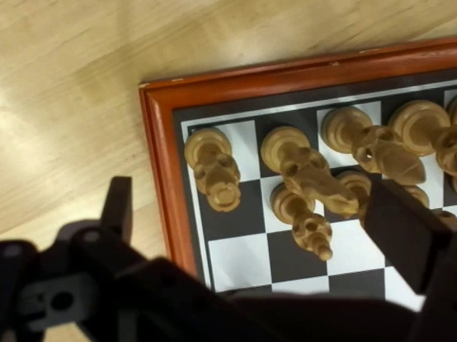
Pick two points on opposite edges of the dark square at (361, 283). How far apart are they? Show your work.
Actual span ≈ 3.9 cm
Edge pixels: (329, 285), (384, 283)
Apparent span = √((384 − 329)² + (285 − 283)²) = 55 px
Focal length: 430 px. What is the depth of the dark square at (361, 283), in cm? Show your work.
Distance = focal length × actual span ÷ apparent span = 430 × 3.9 ÷ 55 = 30.5 cm
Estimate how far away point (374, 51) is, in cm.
27.1
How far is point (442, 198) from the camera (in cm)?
28.9
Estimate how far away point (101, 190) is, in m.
0.308
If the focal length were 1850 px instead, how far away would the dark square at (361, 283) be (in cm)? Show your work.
Distance = focal length × actual span ÷ apparent span = 1850 × 3.9 ÷ 55 = 131.2 cm
